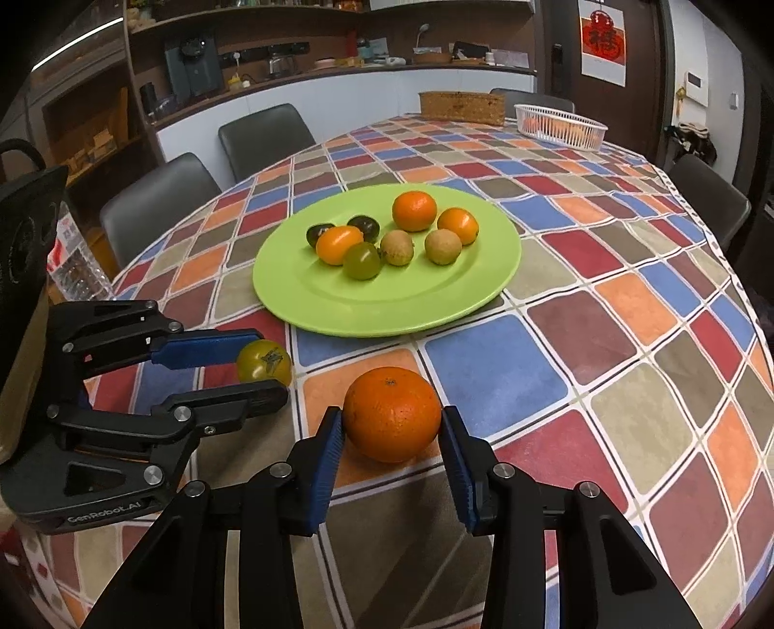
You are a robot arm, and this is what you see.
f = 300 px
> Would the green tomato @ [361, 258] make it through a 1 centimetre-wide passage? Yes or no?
No.
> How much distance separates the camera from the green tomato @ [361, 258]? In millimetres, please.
205 millimetres.
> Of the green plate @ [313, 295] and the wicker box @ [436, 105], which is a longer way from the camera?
The wicker box.
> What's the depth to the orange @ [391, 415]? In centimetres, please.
10.2 centimetres.
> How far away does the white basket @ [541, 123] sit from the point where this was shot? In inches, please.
21.2 inches.
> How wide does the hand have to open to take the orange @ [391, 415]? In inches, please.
1.5 inches.
